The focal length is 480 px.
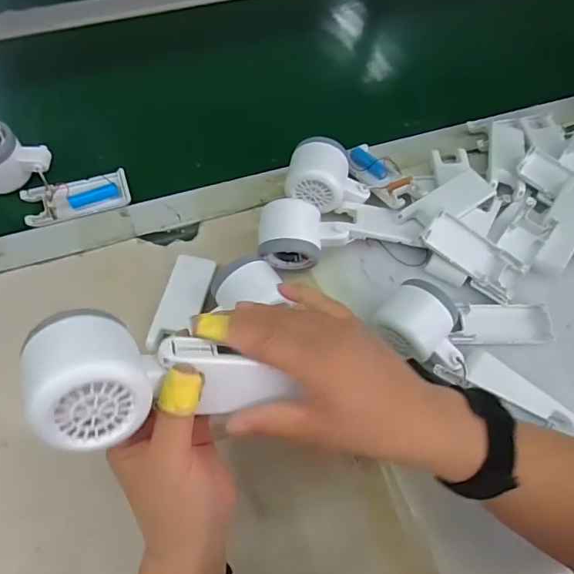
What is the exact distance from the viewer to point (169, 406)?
25.5 centimetres

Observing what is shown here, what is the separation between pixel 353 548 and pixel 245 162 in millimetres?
485

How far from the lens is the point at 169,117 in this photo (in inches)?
26.20

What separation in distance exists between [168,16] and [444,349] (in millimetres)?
540

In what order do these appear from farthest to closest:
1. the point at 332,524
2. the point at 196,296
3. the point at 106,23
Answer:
1. the point at 106,23
2. the point at 196,296
3. the point at 332,524

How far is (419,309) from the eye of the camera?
0.409m

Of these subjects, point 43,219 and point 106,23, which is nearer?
point 43,219

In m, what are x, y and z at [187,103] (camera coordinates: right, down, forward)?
(-0.135, -0.247, 0.661)

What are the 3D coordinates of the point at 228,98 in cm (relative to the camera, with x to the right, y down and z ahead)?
(-7.8, -25.1, 65.3)

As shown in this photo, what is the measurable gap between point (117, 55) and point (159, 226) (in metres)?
0.299

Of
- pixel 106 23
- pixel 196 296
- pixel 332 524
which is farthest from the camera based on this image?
pixel 106 23

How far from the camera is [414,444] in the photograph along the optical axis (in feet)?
0.925

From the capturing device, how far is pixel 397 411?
0.280 meters

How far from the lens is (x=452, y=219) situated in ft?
1.494

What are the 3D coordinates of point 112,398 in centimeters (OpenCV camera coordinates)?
(-8.6, 5.5, 23.5)

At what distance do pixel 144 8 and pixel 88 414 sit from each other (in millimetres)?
586

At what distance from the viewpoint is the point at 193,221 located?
0.501 m

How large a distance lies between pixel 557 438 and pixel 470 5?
906 mm

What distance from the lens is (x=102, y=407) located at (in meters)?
0.235

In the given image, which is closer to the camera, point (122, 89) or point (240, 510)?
point (240, 510)

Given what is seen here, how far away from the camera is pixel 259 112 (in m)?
0.647

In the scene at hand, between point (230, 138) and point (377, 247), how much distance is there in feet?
0.945
